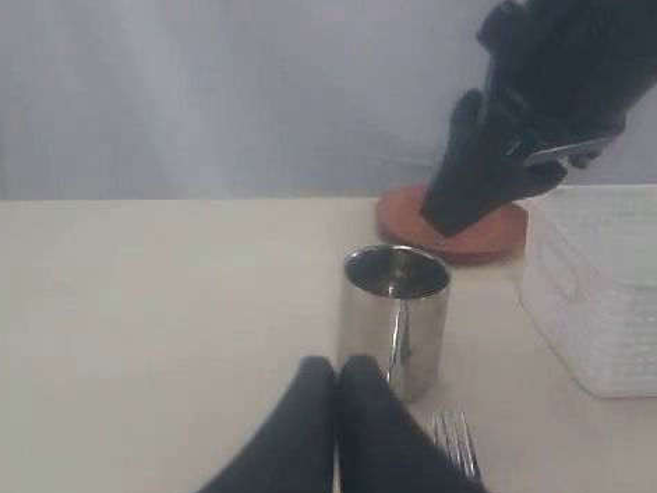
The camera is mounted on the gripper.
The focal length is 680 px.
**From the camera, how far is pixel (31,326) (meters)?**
0.503

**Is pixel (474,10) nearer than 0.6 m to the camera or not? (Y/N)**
N

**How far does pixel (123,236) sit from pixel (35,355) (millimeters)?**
181

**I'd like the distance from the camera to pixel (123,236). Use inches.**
25.0

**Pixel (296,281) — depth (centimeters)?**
57.6

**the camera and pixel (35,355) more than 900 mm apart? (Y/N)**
N

